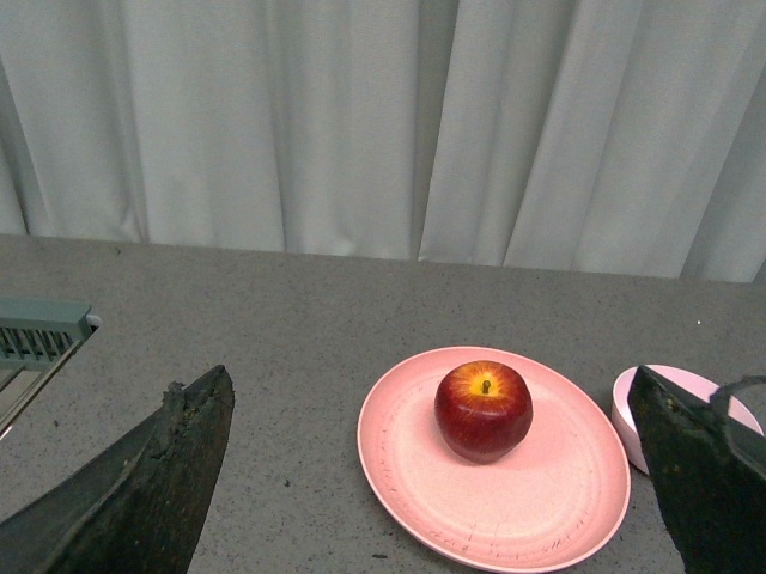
* **the apple at [482, 403] distance from the plate at [535, 511] (centimeters):** 9.5
* **object width the apple at [482, 403] (centimeters):** 7.7
